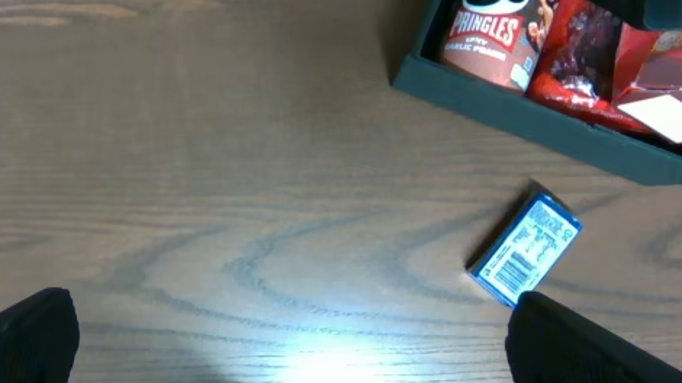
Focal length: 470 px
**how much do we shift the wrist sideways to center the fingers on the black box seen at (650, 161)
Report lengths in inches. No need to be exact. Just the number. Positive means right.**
+9

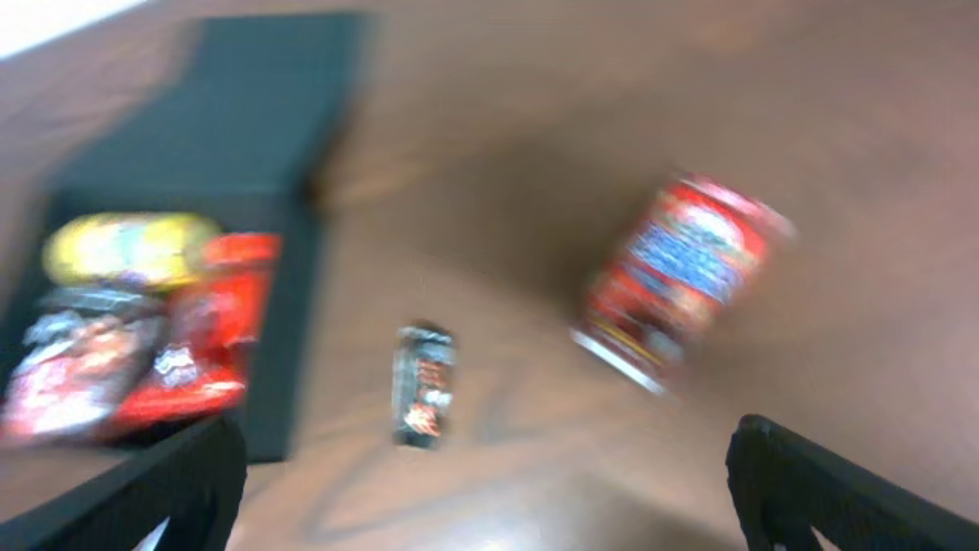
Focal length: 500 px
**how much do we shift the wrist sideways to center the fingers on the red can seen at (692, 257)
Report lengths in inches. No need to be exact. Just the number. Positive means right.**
+5

